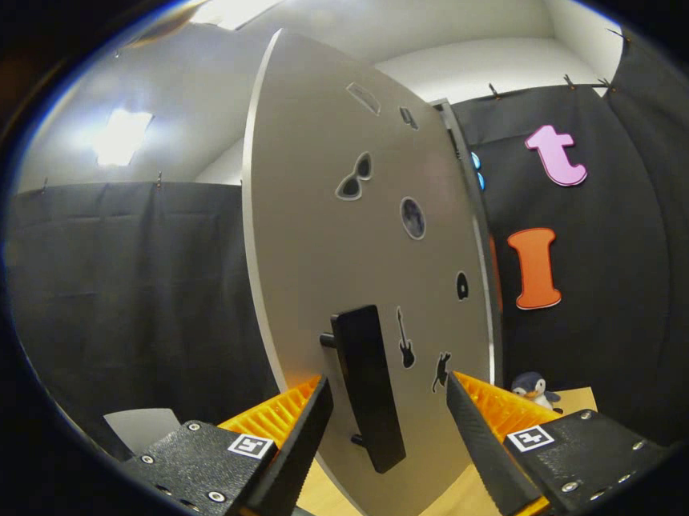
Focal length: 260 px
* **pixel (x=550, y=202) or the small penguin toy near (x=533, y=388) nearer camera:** the small penguin toy near (x=533, y=388)
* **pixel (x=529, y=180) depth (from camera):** 65.7 cm
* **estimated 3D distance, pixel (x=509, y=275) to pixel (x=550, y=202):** 31.1 cm
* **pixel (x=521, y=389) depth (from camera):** 44.2 cm
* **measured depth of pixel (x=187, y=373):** 90.2 cm
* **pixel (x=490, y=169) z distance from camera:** 73.5 cm
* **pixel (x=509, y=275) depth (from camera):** 70.8 cm
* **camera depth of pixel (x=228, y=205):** 134.6 cm
